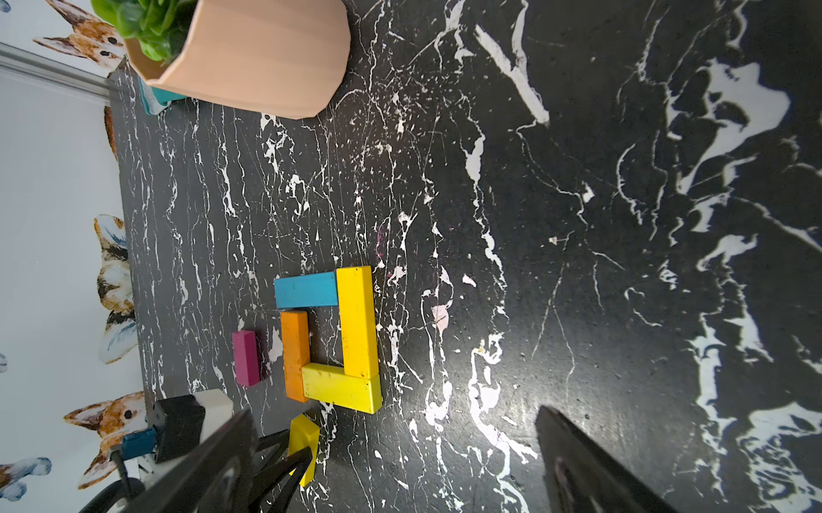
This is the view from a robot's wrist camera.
In the comparison between the teal block at 306,291 and the magenta-pink block at 246,360, the closer to the camera is the teal block.
Measured across, the yellow block at 329,385 comes to 32 mm.
